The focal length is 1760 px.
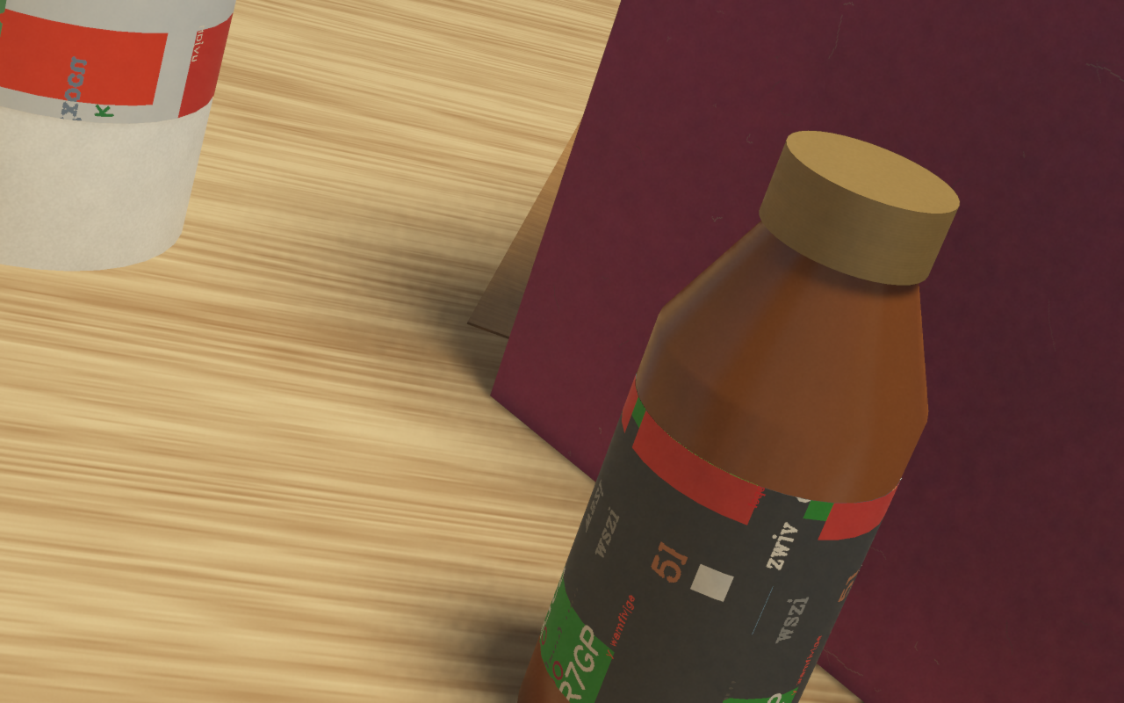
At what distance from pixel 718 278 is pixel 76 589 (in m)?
0.133

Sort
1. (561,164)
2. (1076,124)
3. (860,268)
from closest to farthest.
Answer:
(860,268) → (1076,124) → (561,164)

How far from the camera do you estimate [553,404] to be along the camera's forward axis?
1.393 ft

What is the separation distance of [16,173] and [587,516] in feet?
0.590

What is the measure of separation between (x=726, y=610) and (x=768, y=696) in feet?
0.074

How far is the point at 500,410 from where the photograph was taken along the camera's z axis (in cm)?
43.6

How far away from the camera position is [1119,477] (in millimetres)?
325

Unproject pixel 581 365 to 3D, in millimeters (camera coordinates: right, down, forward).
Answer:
(5, 3, 417)

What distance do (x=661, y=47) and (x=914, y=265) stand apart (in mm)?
124

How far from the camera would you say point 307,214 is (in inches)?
19.85

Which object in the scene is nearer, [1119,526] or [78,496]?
[1119,526]

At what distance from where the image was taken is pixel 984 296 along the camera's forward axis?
0.340m

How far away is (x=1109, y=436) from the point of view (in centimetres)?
32.5

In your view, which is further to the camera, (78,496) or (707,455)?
(78,496)

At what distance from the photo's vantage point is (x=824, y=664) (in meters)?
0.377

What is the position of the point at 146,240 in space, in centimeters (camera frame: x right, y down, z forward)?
(-10.5, -2.8, 44.4)

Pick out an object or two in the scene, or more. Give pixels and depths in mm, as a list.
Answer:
- bottle (755, 445): 283 mm

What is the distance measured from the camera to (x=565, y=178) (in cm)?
41.3
